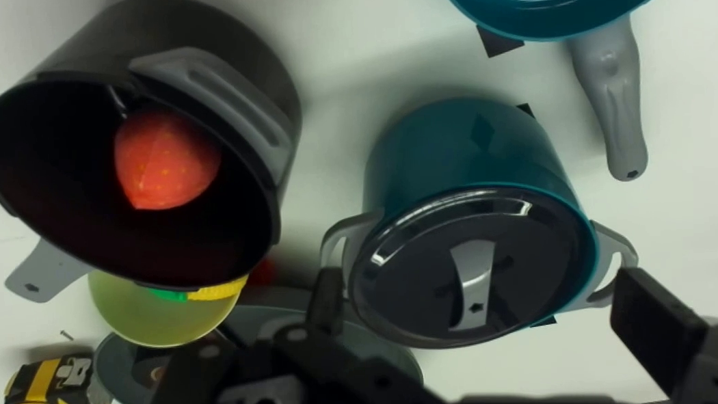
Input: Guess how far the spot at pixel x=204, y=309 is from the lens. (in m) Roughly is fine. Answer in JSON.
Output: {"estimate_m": 0.28}
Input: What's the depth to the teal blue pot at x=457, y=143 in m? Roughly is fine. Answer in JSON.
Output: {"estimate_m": 0.22}
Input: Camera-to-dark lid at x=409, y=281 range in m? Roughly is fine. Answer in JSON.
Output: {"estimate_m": 0.23}
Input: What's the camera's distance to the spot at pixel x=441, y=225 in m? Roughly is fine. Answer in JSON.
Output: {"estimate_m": 0.20}
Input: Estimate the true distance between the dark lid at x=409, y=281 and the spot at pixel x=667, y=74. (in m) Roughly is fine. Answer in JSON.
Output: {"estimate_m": 0.17}
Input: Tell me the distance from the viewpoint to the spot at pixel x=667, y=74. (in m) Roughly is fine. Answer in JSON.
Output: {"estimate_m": 0.25}
